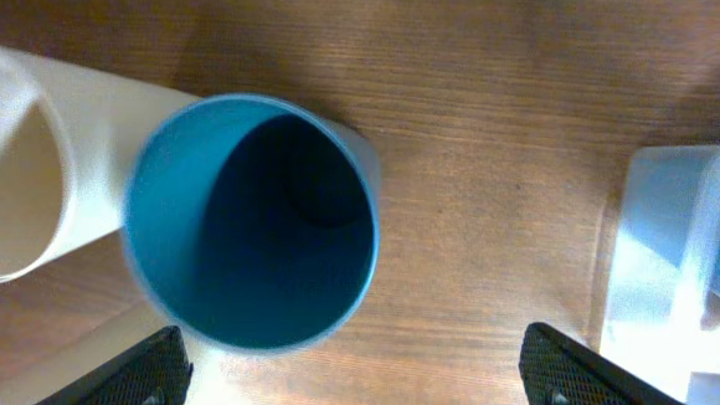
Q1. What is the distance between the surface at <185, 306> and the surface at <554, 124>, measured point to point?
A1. 24.9 cm

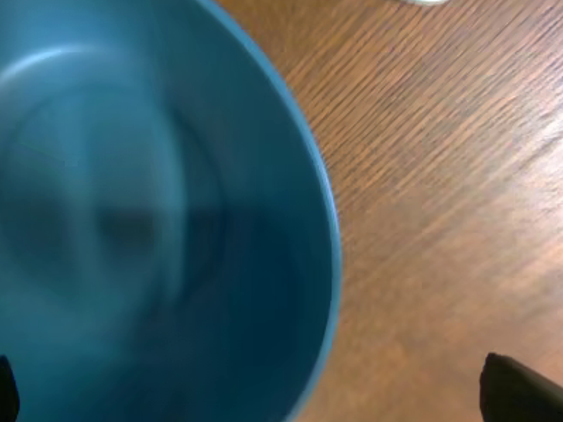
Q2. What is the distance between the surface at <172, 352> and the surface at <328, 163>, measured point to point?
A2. 9.7 cm

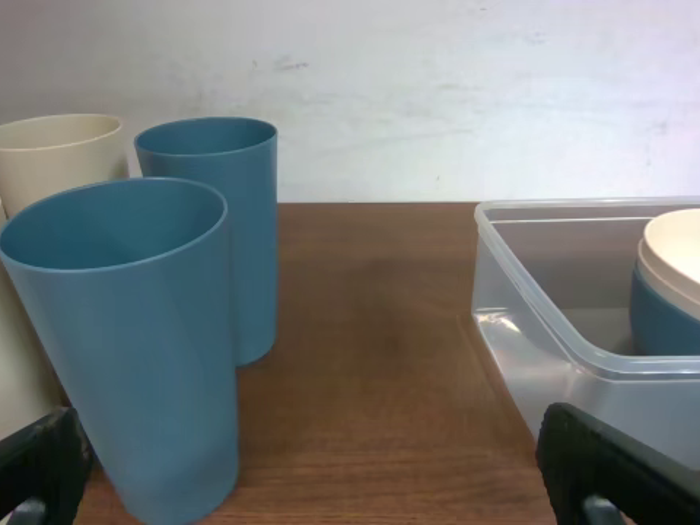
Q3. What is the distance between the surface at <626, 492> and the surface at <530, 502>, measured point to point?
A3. 23.0 cm

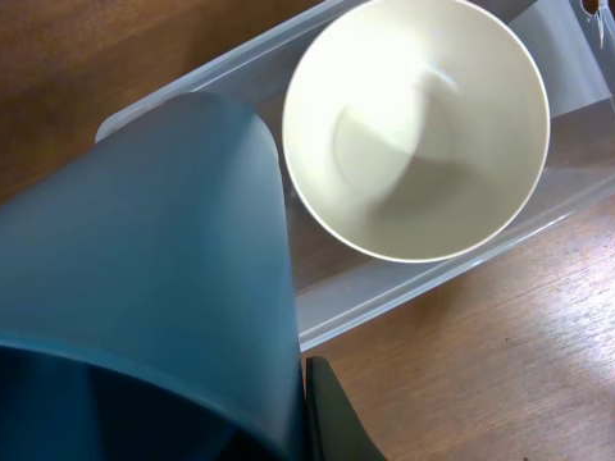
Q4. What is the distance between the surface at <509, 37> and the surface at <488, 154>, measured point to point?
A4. 7.6 cm

